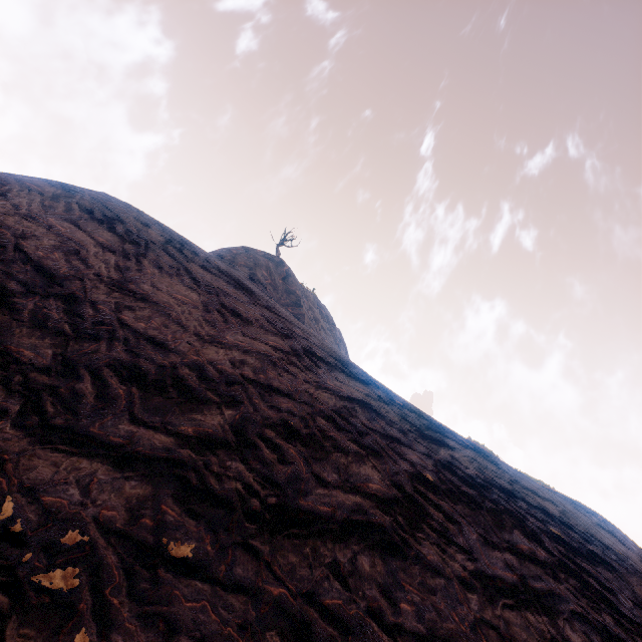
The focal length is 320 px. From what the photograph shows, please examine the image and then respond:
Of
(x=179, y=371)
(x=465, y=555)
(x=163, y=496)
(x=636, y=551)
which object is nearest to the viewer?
(x=163, y=496)

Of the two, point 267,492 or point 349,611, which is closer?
point 349,611

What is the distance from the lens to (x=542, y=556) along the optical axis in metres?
5.66

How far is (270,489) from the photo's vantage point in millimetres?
4617

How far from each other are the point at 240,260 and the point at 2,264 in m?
17.8

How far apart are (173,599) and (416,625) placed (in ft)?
8.49

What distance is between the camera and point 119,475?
3.85 metres

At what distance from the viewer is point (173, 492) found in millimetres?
3963

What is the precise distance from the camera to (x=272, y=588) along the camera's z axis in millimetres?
3293

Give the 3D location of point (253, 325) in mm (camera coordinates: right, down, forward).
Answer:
(-2137, 142, 10133)

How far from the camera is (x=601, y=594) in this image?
5.38m

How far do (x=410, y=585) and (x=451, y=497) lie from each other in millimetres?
2674

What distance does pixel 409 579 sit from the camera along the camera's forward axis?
4051 millimetres

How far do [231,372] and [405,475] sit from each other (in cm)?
423

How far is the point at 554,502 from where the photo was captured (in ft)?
28.7

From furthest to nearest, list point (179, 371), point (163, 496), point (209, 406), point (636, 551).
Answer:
point (636, 551)
point (179, 371)
point (209, 406)
point (163, 496)

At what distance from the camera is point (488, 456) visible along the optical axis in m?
9.70

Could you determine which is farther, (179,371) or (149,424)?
(179,371)

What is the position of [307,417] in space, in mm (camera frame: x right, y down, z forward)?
(-285, 2037, 6754)

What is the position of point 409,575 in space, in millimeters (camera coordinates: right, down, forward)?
(1136, 3255, 4109)

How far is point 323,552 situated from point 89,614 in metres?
2.43

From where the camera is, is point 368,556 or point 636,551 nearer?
point 368,556

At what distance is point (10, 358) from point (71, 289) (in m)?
2.80
